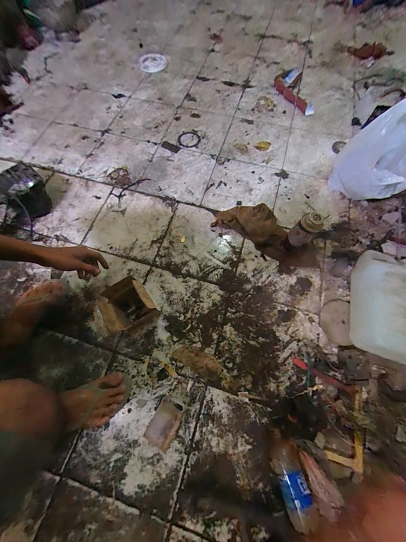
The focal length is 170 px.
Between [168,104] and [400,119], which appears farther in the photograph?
[168,104]

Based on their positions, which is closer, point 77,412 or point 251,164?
point 77,412

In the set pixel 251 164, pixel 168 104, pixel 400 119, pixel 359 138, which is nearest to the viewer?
pixel 400 119

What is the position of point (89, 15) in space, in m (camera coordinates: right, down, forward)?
(-0.887, -1.989, 1.355)

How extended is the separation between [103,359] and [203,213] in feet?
2.050

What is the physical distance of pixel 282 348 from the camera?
552 millimetres

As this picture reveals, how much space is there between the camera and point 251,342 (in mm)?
558

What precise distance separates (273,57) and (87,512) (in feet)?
7.000

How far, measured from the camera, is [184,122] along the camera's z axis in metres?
0.907

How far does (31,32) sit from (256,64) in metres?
1.723

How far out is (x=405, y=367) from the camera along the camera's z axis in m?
0.516

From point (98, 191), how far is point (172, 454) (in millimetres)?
974

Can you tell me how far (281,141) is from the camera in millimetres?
840

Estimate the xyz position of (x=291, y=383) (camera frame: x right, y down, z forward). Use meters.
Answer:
(0.263, 0.335, 0.519)

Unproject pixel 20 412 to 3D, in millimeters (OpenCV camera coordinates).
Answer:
(-184, 142, 175)

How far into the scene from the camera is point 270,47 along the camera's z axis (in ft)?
3.360

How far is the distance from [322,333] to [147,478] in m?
0.635

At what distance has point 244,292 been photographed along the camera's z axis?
2.001 feet

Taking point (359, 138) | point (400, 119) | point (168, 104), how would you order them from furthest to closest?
point (168, 104), point (359, 138), point (400, 119)

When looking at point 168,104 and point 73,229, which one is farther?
point 168,104

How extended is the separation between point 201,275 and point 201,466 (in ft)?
1.722

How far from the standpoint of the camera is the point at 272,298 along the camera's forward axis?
0.604 m

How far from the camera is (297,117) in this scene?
0.875m
